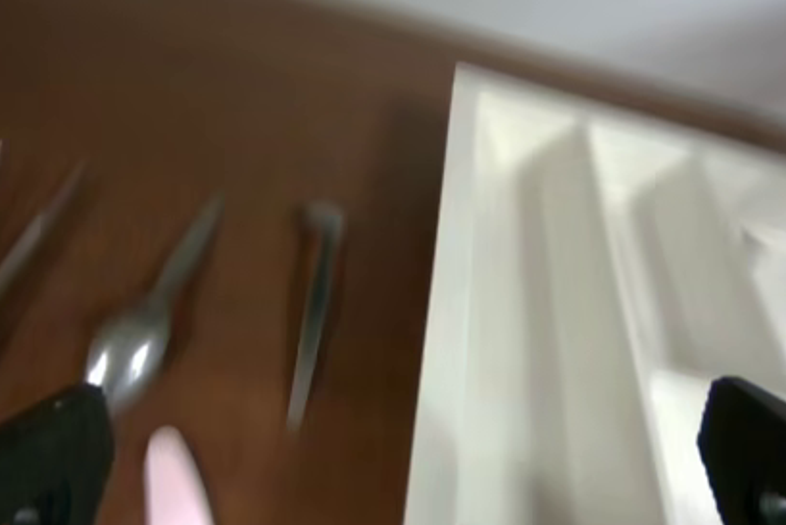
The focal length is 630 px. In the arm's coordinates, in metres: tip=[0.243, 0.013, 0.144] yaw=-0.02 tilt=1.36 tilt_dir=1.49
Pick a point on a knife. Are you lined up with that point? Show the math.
Knife: pixel (175, 510)
Where the gripper would land if it went straight down: below the picture
Offset right in the picture: about -0.045 m
Offset up in the picture: about 0.048 m
Picture right, in the arm's axes = (cos(yaw), sin(yaw)) = (cos(-0.02), sin(-0.02)) = (1.000, -0.020)
Picture up, in the arm's axes = (-sin(yaw), cos(yaw)) = (0.020, 1.000)
Move = offset right * picture right + offset up * picture up = -0.045 * (1.000, -0.020) + 0.048 * (0.020, 1.000) = (-0.044, 0.049) m
New position = tip + move = (0.243, 0.013) + (-0.044, 0.049) = (0.199, 0.062) m
Length of the move = sqrt((-0.044)^2 + 0.049^2) = 0.066 m
Lined up (within 0.02 m)? 0.066 >= 0.02, so no
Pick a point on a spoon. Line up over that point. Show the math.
Spoon: pixel (133, 335)
Where the gripper would land if it went straight down: below the picture
Offset right in the picture: about -0.080 m
Offset up in the picture: about 0.108 m
Picture right, in the arm's axes = (cos(yaw), sin(yaw)) = (cos(-0.02), sin(-0.02)) = (1.000, -0.020)
Picture up, in the arm's axes = (-sin(yaw), cos(yaw)) = (0.020, 1.000)
Move = offset right * picture right + offset up * picture up = -0.080 * (1.000, -0.020) + 0.108 * (0.020, 1.000) = (-0.078, 0.110) m
New position = tip + move = (0.243, 0.013) + (-0.078, 0.110) = (0.165, 0.123) m
Length of the move = sqrt((-0.078)^2 + 0.110^2) = 0.135 m
Lined up before the move (within 0.02 m)? 0.135 >= 0.02, so no
